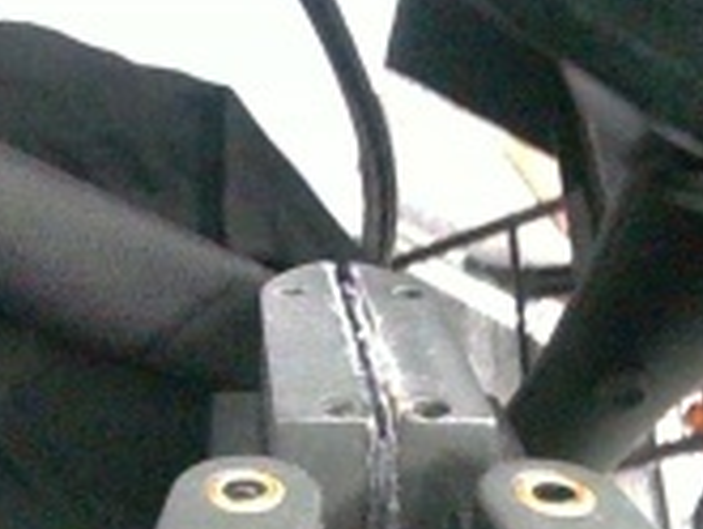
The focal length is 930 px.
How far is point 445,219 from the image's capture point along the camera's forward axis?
1479 millimetres

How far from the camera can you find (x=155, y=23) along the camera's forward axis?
0.287 meters

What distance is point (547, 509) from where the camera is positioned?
0.243ft

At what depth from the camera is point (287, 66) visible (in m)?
0.307
